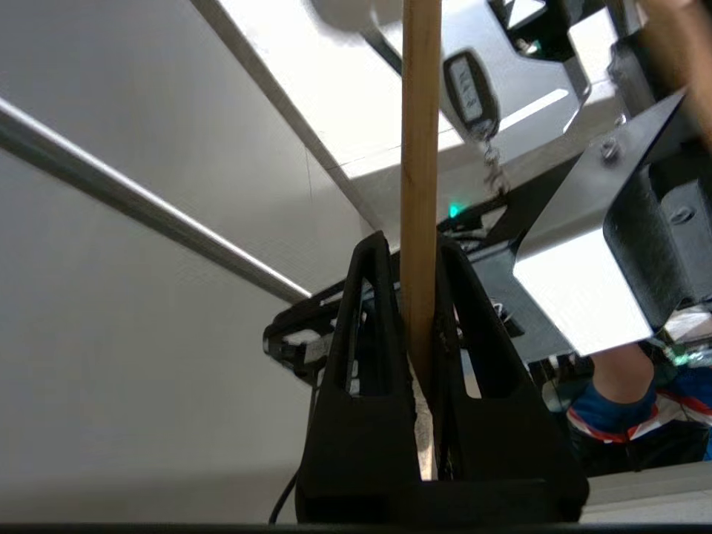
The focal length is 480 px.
the point at (377, 188) to the point at (55, 502) straight line (inches): 40
range to the point at (605, 320) (inches): 12
the point at (570, 173) distance to camera (inches): 10
Euclidean the point at (605, 320)–the point at (635, 383) (inches): 35
measured depth of the point at (166, 507) (inches): 14
viewer distance to the point at (635, 383) (inches): 41
